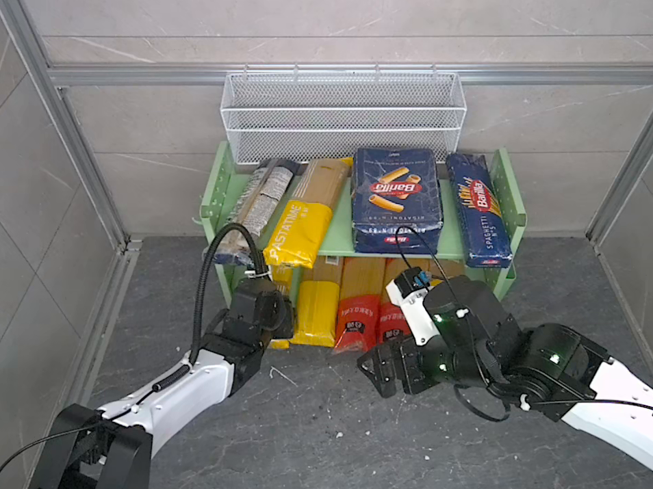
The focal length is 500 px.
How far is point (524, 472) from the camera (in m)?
0.87
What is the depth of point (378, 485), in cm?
85.6
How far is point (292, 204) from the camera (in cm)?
85.8
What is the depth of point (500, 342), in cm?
50.4
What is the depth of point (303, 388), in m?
0.97
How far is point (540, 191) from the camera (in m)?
1.17
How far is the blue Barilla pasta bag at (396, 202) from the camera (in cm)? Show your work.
Opposite edges: (350, 202), (441, 202)
True size: about 14.7 cm
Size in pixels = 441 - 350 = 91 px
Depth = focal length * true size / size in pixels = 500 * 14.7 / 91 = 80.8 cm
